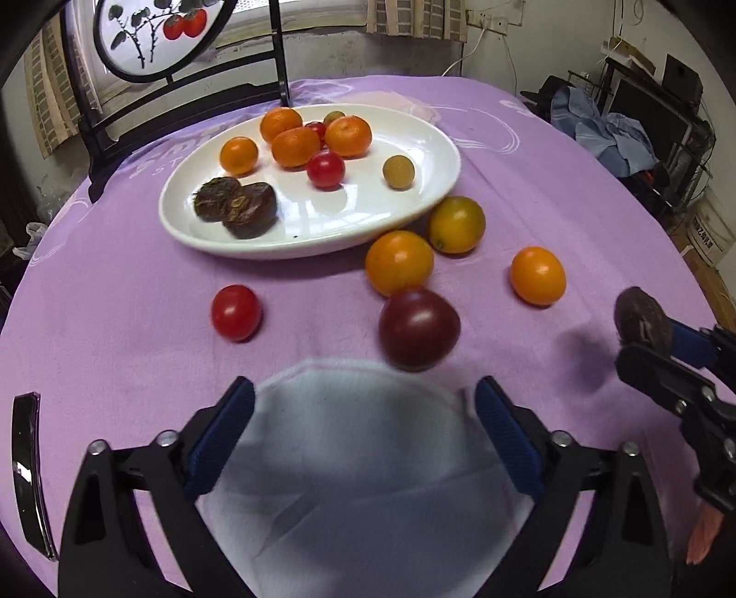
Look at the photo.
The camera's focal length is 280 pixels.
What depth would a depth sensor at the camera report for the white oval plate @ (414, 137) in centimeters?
About 24.6 centimetres.
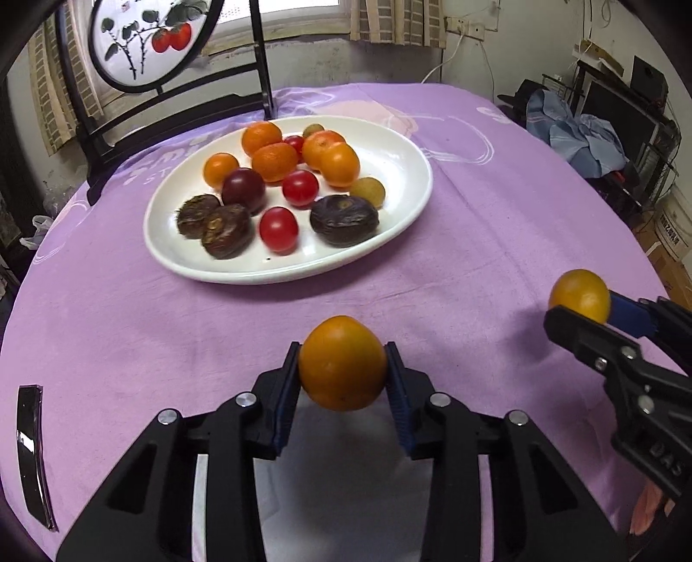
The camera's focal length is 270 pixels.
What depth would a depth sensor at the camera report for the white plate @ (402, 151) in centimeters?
About 23.3 centimetres.
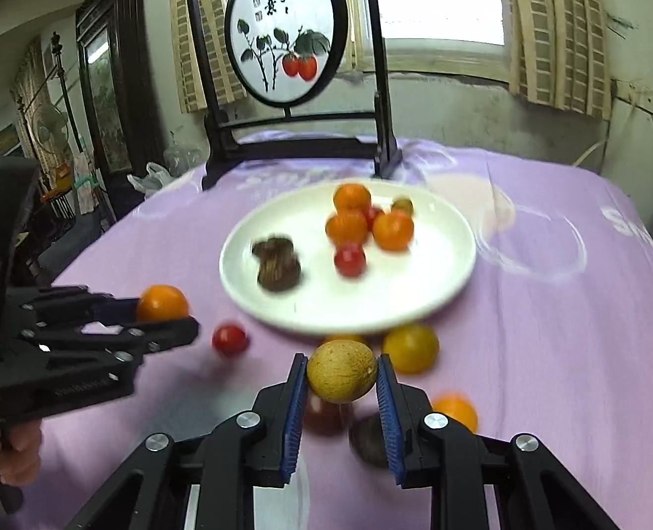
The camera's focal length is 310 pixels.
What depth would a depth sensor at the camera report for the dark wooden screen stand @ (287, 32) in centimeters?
About 37.7 centimetres.
